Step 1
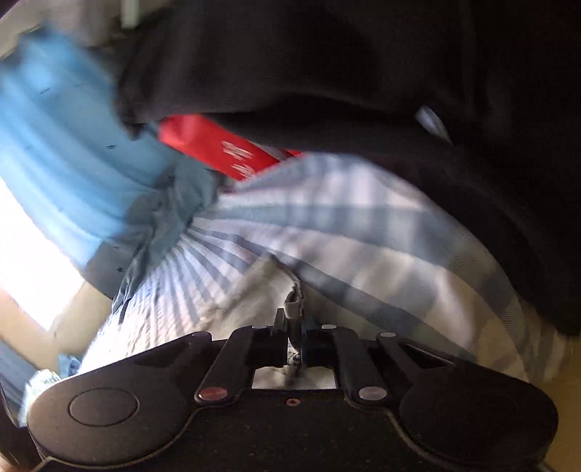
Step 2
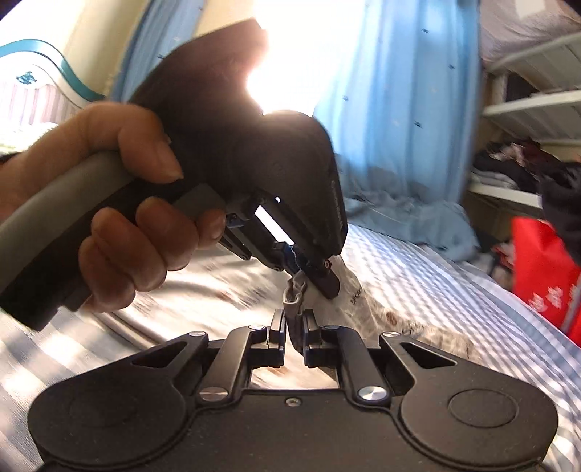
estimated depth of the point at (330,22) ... 118 cm
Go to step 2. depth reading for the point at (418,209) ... 130 cm
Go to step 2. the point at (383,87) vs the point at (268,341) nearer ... The point at (268,341)
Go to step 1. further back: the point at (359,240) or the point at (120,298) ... The point at (120,298)
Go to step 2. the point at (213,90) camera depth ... 10 cm
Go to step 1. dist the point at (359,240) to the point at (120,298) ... 126 cm
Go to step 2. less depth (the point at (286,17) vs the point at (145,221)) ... The point at (145,221)
